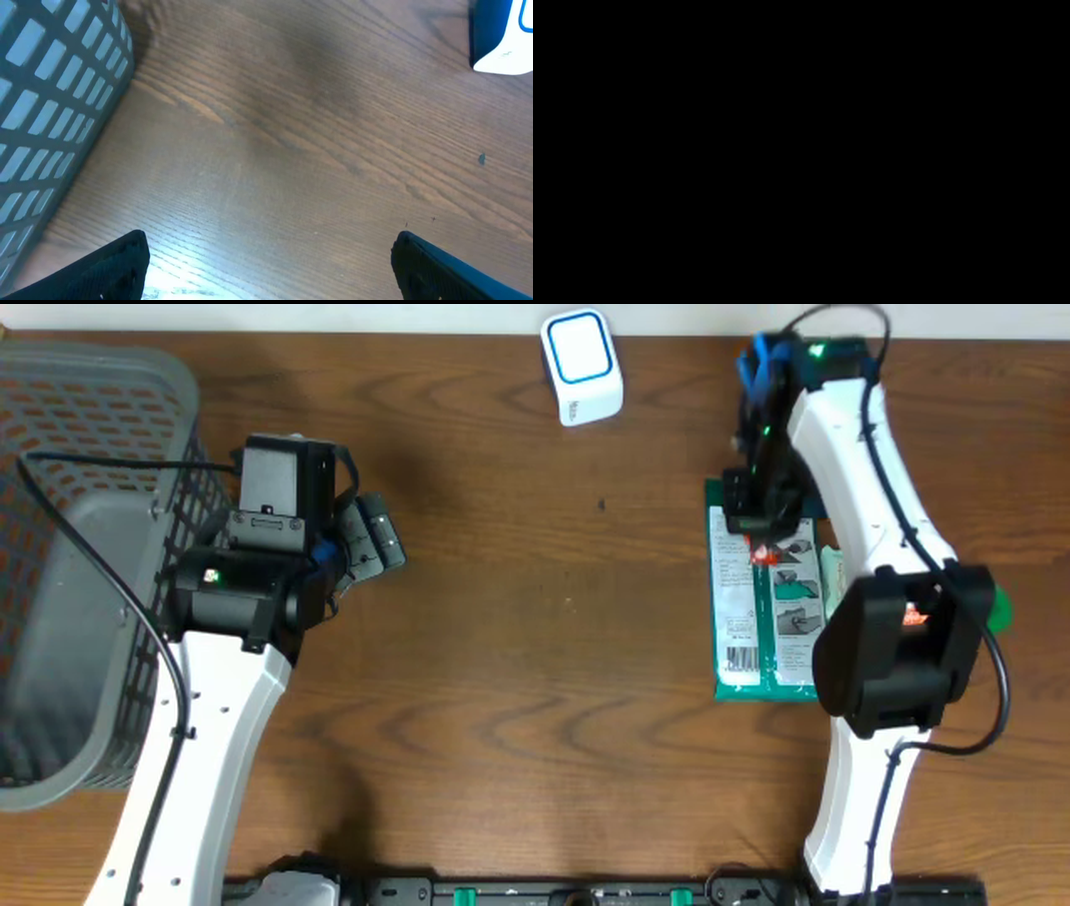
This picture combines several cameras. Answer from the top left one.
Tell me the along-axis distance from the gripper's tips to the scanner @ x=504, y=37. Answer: approximately 11.0 inches
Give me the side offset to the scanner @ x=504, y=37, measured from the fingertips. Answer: right: 11.1 inches
